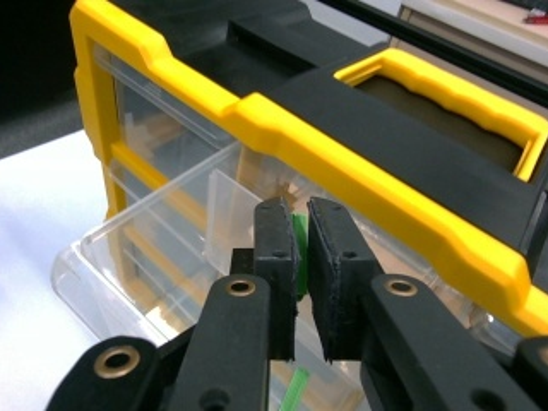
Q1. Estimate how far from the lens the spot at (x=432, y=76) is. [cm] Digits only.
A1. 23.5

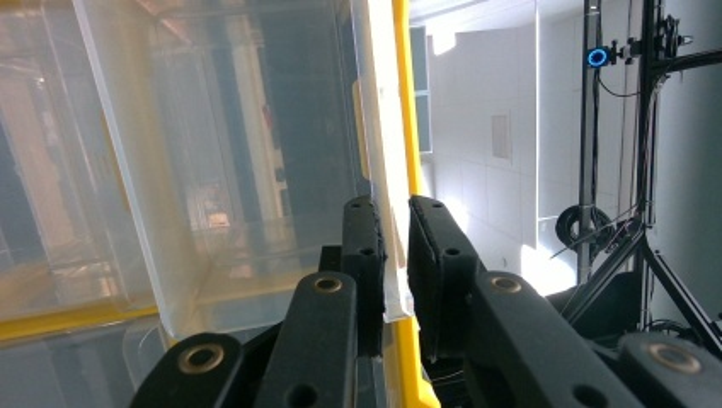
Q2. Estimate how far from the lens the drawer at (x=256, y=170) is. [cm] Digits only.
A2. 15.7

